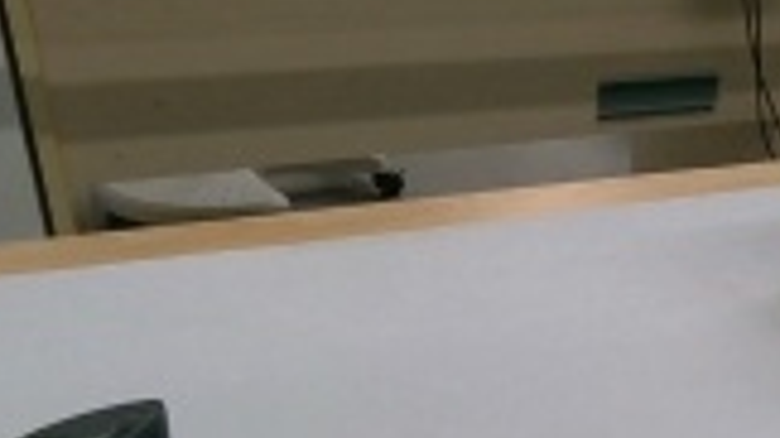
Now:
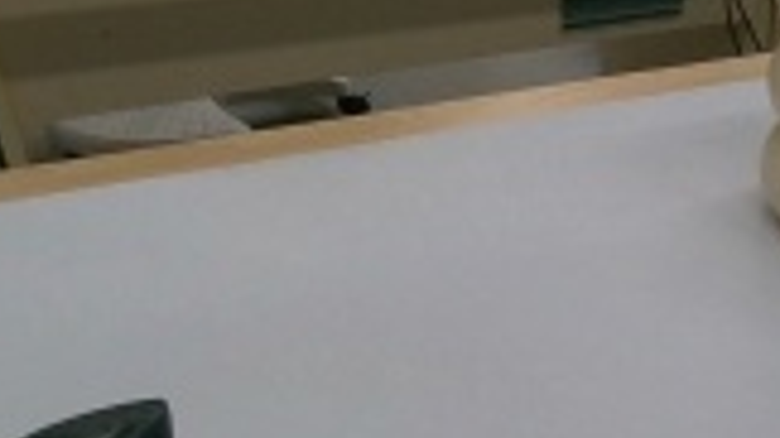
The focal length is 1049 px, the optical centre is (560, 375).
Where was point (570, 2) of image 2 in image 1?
[605, 94]
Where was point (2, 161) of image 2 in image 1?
[50, 225]
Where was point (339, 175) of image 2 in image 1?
[398, 258]
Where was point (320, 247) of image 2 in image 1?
[380, 327]
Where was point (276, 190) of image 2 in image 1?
[338, 269]
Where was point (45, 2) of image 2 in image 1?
[104, 72]
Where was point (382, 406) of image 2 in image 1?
out of view
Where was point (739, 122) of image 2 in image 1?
out of view
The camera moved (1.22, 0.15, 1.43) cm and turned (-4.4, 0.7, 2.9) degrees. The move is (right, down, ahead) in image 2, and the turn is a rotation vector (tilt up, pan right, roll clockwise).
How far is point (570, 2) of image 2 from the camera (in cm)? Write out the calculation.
Same point in image 1: (605, 94)
Lens distortion: small
With the camera's turn undone = (605, 94) rotated by (4.4, -0.7, -2.9) degrees = (576, 4)
Disparity in x = 576 - 570 = 6 px, too small to triangulate
Estimated depth: about 157.8 cm
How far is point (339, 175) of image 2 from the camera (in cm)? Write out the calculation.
Same point in image 1: (398, 258)
Lens distortion: small
With the camera's turn undone = (398, 258) rotated by (4.4, -0.7, -2.9) degrees = (375, 184)
Disparity in x = 375 - 339 = 36 px
Pixels from centre = 375 - 560 = -185 px
Depth = (focal length * move right - pixels from centre * move ahead) / disparity = (1049 * 1.22 - (-185) * 1.43) / 36 = (1279.78 - (-264.55)) / 36 = 1544.33 / 36 = 42.9 cm
